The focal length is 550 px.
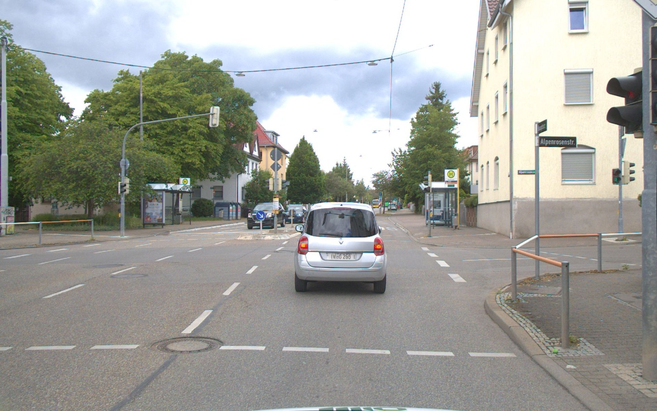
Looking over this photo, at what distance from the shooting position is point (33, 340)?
6.45m

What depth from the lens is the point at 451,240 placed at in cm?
2572

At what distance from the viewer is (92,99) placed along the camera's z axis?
4561 centimetres

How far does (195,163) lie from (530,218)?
2954 cm

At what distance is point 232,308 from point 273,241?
16.0m

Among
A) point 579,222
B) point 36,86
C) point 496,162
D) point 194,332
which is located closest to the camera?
point 194,332

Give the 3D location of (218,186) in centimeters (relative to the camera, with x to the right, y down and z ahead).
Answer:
(-1295, -173, 6193)

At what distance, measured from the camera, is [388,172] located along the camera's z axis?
73593 millimetres

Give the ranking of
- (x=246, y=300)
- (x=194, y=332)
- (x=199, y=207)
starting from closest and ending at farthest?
(x=194, y=332), (x=246, y=300), (x=199, y=207)

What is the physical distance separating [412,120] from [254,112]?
1042 inches

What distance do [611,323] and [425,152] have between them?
203 feet

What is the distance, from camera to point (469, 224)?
37.3m

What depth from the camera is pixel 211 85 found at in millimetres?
50669

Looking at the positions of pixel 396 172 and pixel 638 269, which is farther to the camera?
pixel 396 172

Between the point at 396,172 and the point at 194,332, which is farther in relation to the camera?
the point at 396,172

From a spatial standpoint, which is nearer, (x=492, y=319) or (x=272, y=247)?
(x=492, y=319)

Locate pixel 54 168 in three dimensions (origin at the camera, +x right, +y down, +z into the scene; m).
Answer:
(-16.53, -1.91, 32.65)

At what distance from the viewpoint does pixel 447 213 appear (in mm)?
37754

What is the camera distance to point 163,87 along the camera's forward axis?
47.2 meters

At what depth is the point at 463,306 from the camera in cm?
877

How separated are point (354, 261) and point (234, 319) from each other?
243 cm

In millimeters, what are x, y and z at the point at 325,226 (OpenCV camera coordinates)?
(-170, 453, 10971)

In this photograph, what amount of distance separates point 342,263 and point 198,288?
308 cm
